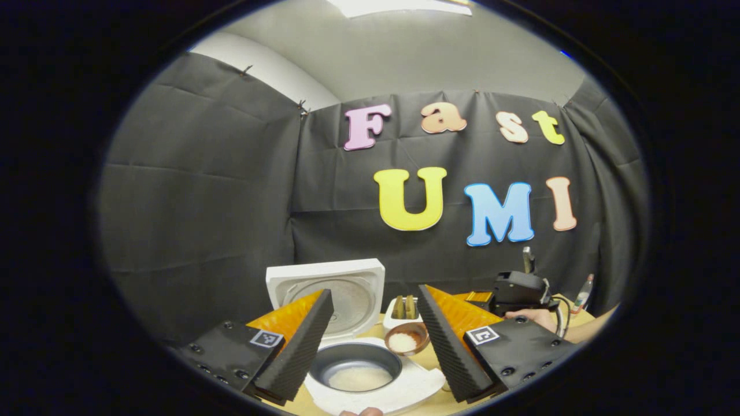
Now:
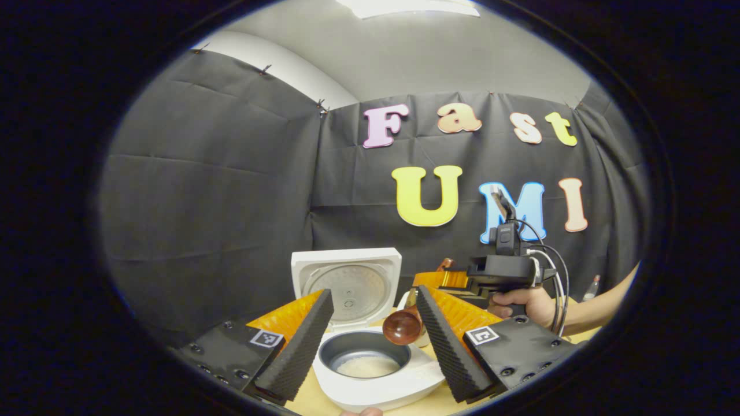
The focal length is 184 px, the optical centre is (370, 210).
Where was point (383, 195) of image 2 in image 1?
[365, 199]
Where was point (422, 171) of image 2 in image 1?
[405, 173]
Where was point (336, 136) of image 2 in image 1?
[317, 138]
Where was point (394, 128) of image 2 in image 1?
[376, 129]
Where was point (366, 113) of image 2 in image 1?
[348, 114]
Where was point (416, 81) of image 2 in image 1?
[400, 81]
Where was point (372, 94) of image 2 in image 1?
[354, 94]
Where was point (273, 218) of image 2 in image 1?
[253, 225]
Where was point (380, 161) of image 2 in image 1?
[361, 164]
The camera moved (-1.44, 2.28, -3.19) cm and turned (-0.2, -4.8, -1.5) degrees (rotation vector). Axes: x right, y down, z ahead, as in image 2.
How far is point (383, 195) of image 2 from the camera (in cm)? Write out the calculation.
In image 1: (365, 199)
Lens distortion: small
With the camera's turn undone = (365, 199) rotated by (0.2, 4.8, 1.5) degrees = (381, 198)
Shift in y = 198 - 195 = 3 px, too small to triangulate
Estimated depth ≈ 101.2 cm
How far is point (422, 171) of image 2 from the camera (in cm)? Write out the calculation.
In image 1: (405, 173)
Lens distortion: too large to triangulate
Estimated depth ≈ 94.0 cm
